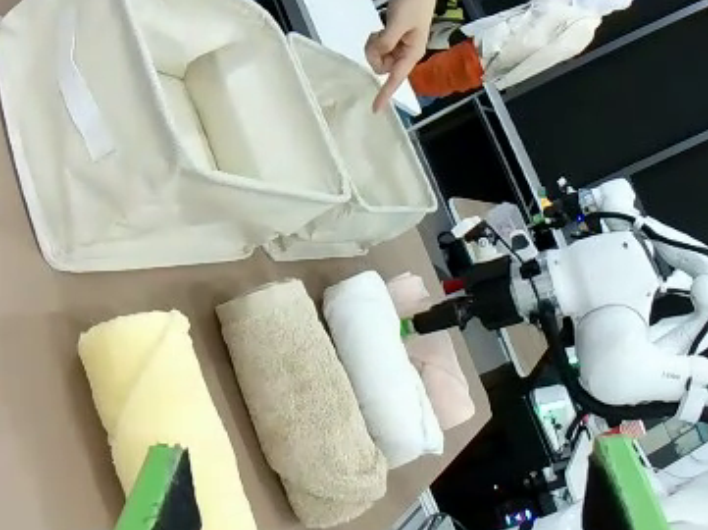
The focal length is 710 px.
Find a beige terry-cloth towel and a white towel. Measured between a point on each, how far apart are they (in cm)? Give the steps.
Beige terry-cloth towel: at (320, 450), depth ≈ 55.9 cm
White towel: at (359, 313), depth ≈ 77.7 cm
Offset in the image plane ≈ 9.9 cm
Depth offset = 77.7 − 55.9 = 21.8 cm
Total distance = √(offset in the image plane² + depth offset²) = √(9.9² + 21.8²) = 23.9 cm
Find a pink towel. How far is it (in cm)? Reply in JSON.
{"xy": [444, 375], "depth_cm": 105.6}
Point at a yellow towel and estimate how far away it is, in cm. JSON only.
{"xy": [151, 395], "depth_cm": 41.7}
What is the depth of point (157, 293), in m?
0.558
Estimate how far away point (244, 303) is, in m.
0.580
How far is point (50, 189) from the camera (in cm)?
45.6
